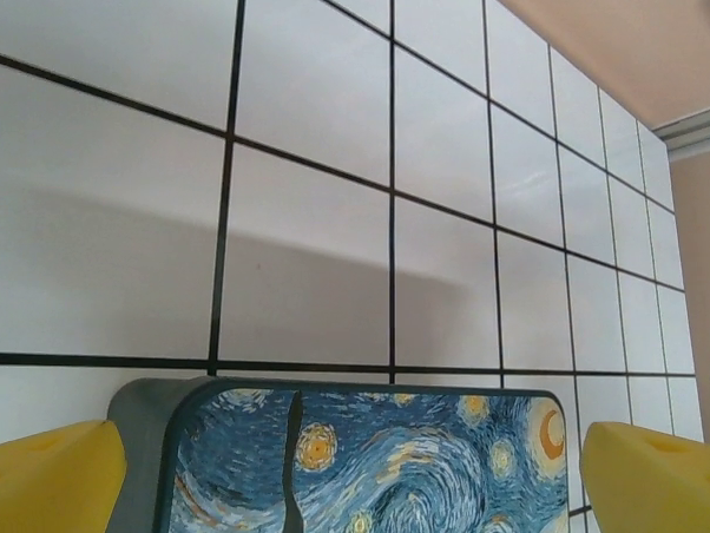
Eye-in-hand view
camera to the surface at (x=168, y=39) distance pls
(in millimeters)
Approx. 196 millimeters

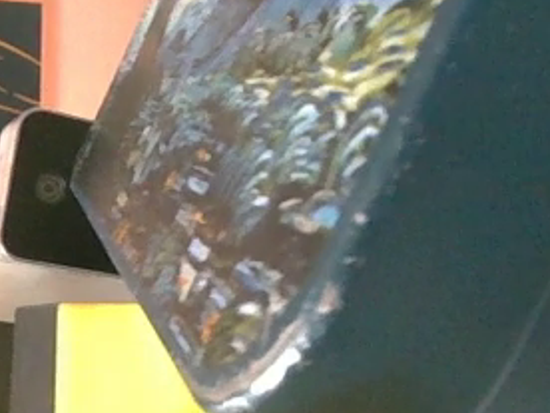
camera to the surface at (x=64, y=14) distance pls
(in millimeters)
Approx. 819 millimeters

